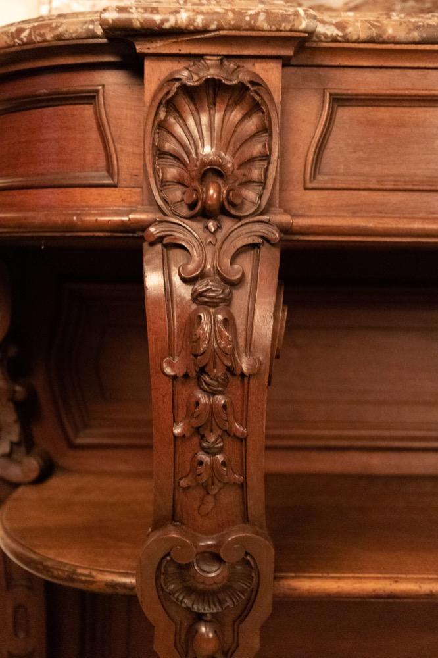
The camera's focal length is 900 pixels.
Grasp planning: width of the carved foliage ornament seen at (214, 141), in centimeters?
Around 9.9 centimeters across.
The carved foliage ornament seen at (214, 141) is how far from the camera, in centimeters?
Maybe 68.6 centimeters.
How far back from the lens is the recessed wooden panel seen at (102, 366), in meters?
It's about 1.006 meters away.
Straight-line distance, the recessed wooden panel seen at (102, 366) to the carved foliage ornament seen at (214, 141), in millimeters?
Close to 390 millimeters.
